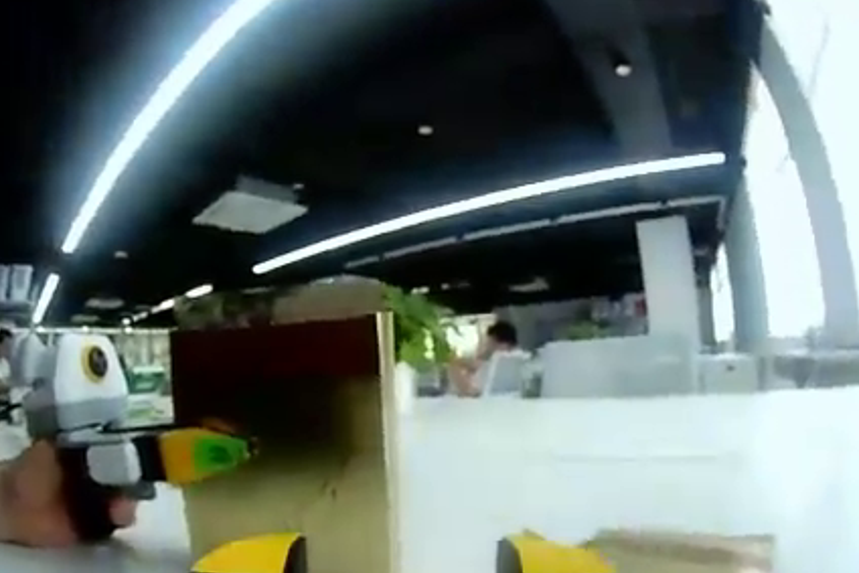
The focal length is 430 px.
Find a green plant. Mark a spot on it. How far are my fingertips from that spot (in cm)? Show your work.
Where the fingertips would meet: at (431, 521), depth: about 12.8 cm
Green plant: at (422, 320), depth: about 99.3 cm
Ahead = object depth - fingertip depth = 99.3 - 12.8 = 86.5 cm
Right of the fingertips: about 5.1 cm
Down from the fingertips: about -11.3 cm
Total distance = sqrt(ahead^2 + right^2 + down^2) = sqrt(86.5^2 + 5.1^2 + (-11.3)^2) = 87.4 cm
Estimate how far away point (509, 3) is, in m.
1.881
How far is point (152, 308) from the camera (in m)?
5.258
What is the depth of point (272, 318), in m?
0.220
